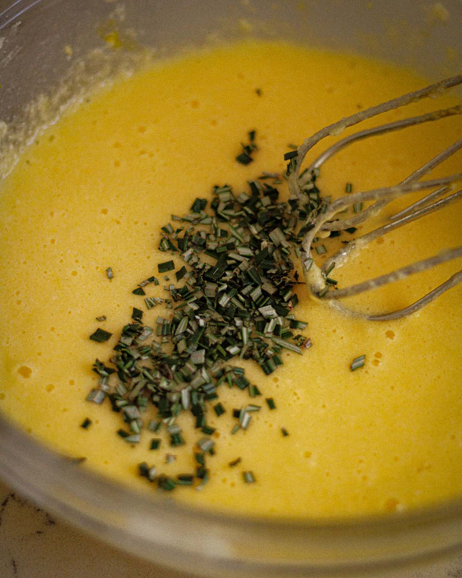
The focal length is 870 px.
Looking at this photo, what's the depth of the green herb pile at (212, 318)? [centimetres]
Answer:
Approx. 22.8 cm.
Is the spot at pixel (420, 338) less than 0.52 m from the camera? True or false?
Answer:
True.
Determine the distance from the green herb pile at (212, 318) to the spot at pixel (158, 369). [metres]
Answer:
Approx. 0.020 m.
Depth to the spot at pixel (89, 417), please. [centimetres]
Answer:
Approx. 22.6 cm.
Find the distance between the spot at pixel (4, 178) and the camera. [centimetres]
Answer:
Approx. 26.1 cm.
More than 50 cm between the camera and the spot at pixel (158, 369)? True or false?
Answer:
False.
